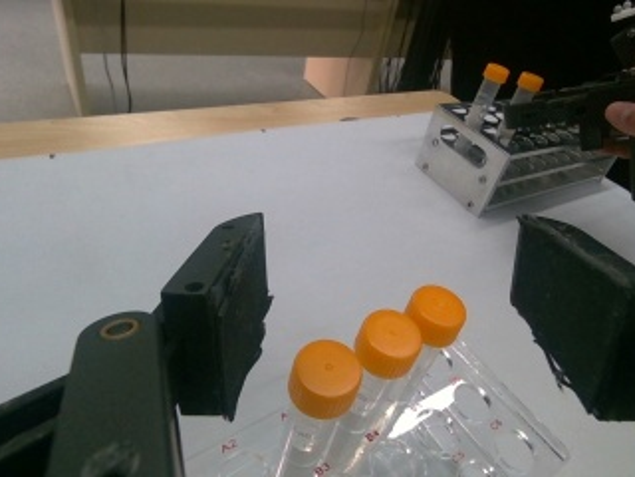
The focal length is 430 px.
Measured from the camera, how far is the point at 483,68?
1395 mm

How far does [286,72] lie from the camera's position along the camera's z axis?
2.49 meters

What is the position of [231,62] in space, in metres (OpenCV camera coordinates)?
(-0.475, -0.978, 2.431)

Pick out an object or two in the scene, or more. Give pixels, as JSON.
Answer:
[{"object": "clear plastic rack", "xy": [483, 432]}]

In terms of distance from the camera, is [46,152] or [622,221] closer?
[46,152]

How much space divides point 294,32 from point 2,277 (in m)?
1.55

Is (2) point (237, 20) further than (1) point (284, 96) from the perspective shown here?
No

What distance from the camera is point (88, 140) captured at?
1.459 feet

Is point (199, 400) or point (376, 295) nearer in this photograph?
point (199, 400)

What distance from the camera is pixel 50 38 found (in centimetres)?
224.8

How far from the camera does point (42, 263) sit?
0.29 meters

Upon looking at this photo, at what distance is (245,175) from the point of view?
0.41 meters

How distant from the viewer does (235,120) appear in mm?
531

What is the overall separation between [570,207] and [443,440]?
394mm

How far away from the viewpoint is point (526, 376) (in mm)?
286

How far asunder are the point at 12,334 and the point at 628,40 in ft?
1.53

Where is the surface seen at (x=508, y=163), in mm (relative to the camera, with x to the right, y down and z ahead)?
(176, -68, 383)

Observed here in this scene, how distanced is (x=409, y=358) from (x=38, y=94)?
2126 millimetres
